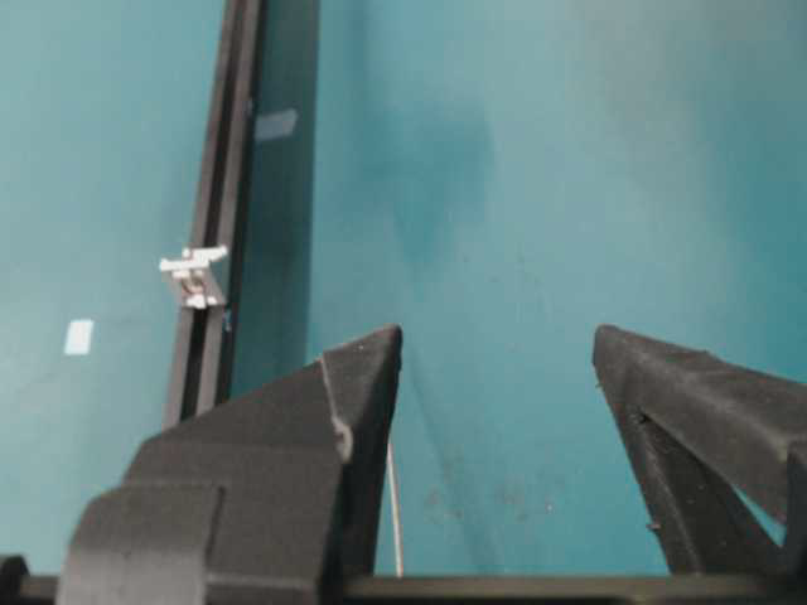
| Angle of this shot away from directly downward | 35 degrees |
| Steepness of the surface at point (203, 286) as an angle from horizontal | 88 degrees |
